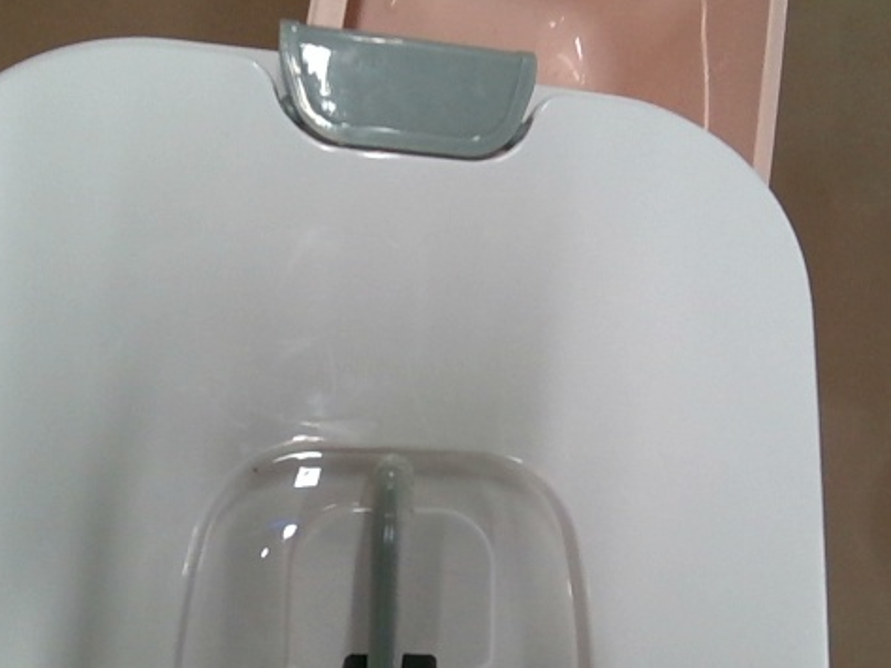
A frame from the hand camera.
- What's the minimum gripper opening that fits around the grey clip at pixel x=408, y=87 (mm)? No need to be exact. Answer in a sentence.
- The width across the grey clip at pixel x=408, y=87 works out to 27 mm.
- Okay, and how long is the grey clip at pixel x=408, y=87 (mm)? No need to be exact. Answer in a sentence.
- The real-world length of the grey clip at pixel x=408, y=87 comes to approximately 60 mm.
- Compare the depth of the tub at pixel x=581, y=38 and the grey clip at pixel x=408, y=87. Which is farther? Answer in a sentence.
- Comparing the tub at pixel x=581, y=38 with the grey clip at pixel x=408, y=87, the object at greater depth is the tub.
